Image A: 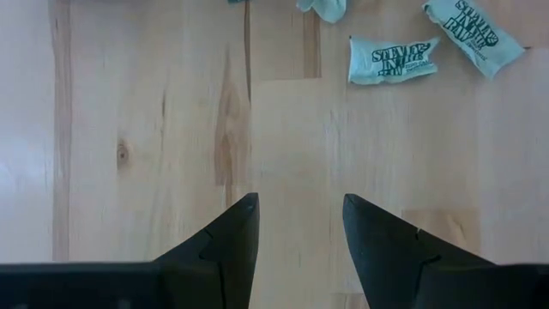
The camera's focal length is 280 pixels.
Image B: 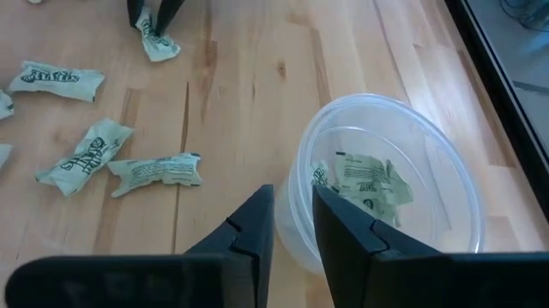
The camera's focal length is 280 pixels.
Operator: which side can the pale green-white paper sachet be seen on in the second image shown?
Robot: Left
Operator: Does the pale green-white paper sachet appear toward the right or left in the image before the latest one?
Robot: Right
